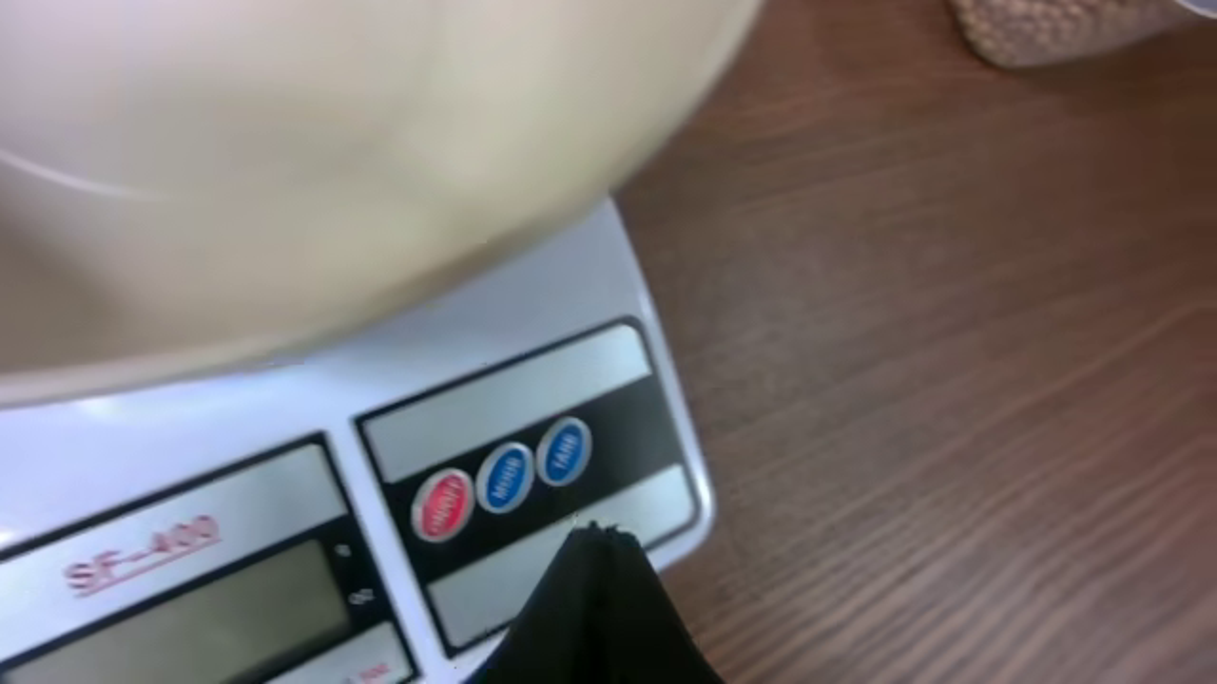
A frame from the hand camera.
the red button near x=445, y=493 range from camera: 13 cm
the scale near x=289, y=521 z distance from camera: 12 cm
